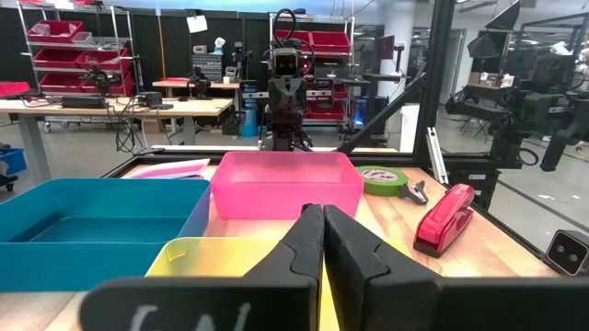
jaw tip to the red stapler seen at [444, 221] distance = 368 millimetres
